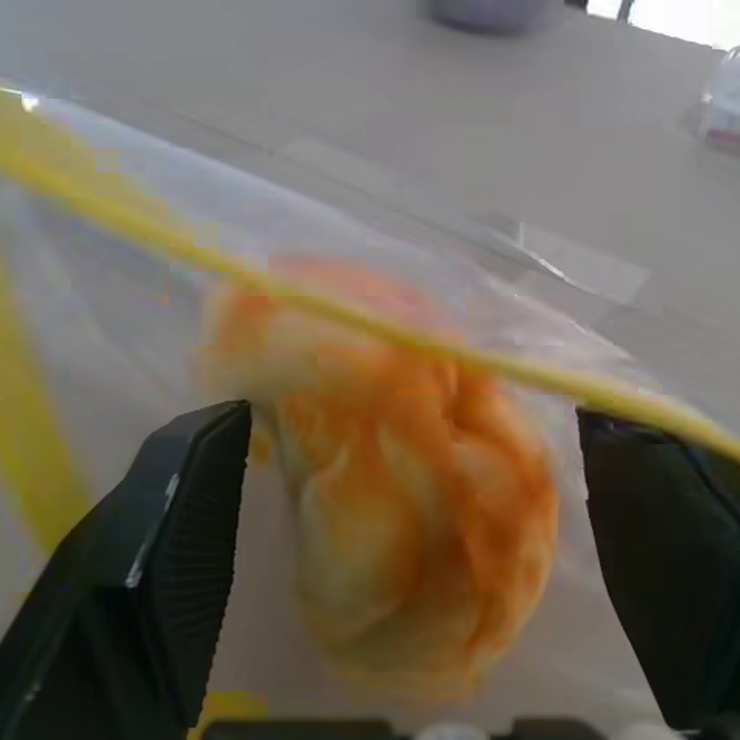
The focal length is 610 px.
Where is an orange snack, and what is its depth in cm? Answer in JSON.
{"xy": [417, 469], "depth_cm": 8.8}
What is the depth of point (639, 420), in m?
0.083
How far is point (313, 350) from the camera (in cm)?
9.6
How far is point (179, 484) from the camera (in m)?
0.069
